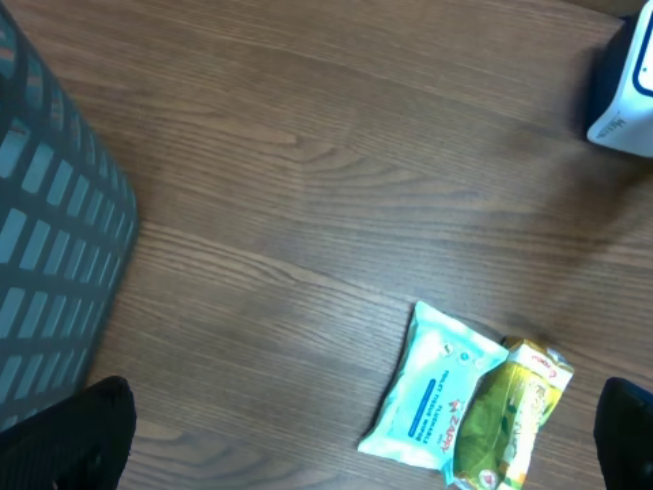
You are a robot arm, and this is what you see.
* **sensor-to-point (x=44, y=166) distance:** 23.8 cm
* **sensor-to-point (x=261, y=147) distance:** 43.1 cm
* **sensor-to-point (x=161, y=230) distance:** 41.2 cm
